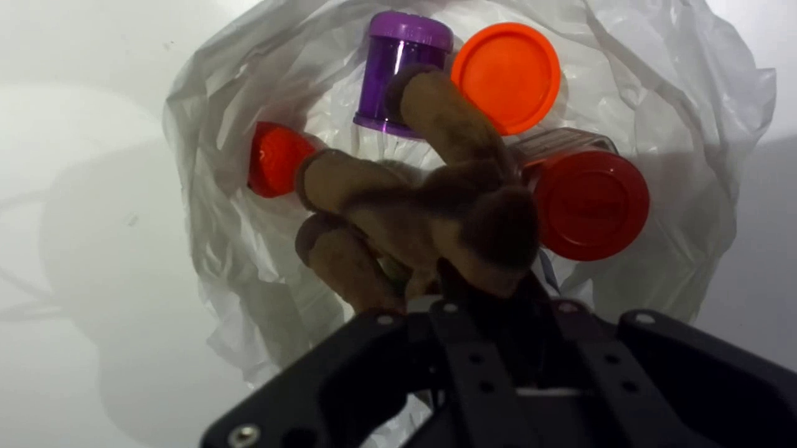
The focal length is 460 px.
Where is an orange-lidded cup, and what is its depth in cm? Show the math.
Position in the image: (508, 77)
Edges: (473, 34), (548, 112)
Span in the image = √((548 - 473)² + (112 - 34)²) = 108 px
True span ≈ 5.0 cm
Depth = focal length · true span / span in the image = 460 · 5.0 / 108 = 21.3 cm
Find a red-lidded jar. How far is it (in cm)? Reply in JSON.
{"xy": [591, 205], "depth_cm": 16.4}
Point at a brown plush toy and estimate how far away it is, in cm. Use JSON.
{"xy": [398, 218], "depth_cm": 16.8}
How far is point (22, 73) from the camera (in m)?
0.306
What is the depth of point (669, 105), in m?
0.213
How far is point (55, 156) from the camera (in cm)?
31.8
